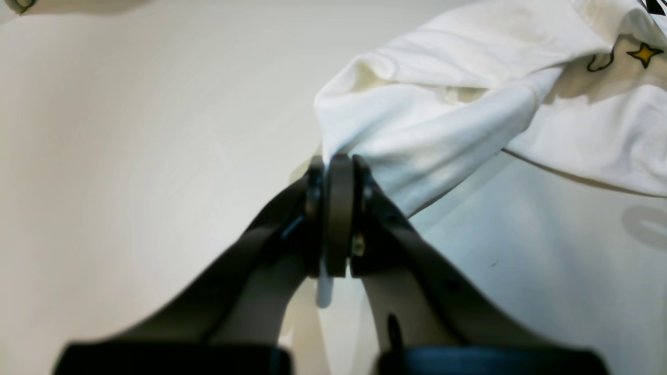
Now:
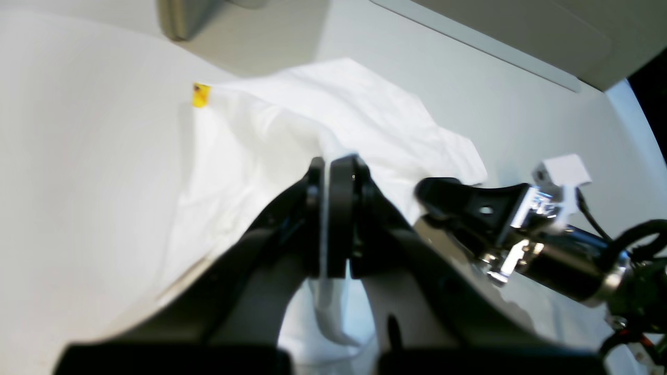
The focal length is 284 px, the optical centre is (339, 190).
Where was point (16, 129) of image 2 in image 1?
out of view
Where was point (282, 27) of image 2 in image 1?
out of view
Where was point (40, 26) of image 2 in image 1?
out of view
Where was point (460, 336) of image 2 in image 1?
on the gripper
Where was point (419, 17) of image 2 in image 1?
out of view
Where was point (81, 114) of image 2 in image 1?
out of view
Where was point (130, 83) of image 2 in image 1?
out of view
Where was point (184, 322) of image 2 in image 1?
on the gripper
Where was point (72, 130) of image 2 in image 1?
out of view
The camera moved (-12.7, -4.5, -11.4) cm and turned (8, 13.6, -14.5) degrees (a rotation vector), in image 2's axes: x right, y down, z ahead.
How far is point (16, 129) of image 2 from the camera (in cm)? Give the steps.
Match in image 1: out of view, so can't triangulate
Estimated depth: about 23.0 cm
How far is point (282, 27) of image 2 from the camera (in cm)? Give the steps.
Match in image 1: out of view, so can't triangulate
Estimated depth: about 38.2 cm
